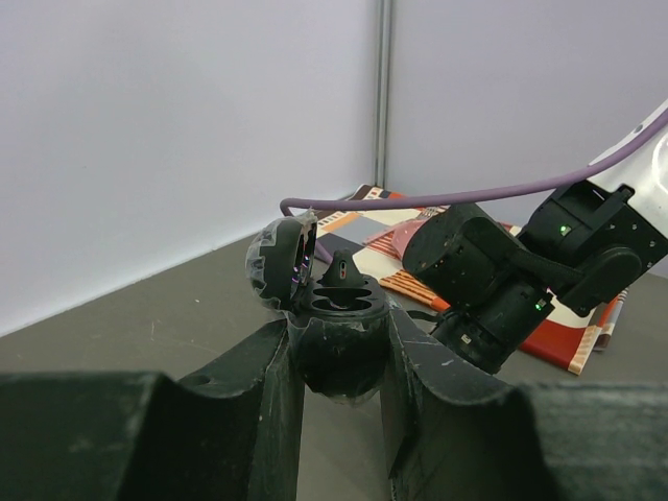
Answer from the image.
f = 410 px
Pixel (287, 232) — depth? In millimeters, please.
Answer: 114 millimeters, roughly.
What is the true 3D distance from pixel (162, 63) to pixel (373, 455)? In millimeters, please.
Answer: Just about 604 millimeters.
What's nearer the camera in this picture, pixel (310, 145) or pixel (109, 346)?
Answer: I'd say pixel (109, 346).
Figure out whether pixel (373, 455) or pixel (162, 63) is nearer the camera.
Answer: Pixel (373, 455) is nearer the lens.
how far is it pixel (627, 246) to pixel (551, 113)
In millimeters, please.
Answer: They're about 568 millimeters apart.
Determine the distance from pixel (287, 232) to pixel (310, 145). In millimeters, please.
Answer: Roughly 800 millimeters.
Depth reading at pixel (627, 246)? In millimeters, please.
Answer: Pixel (627, 246) sits about 271 millimeters away.
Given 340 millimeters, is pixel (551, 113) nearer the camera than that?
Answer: no
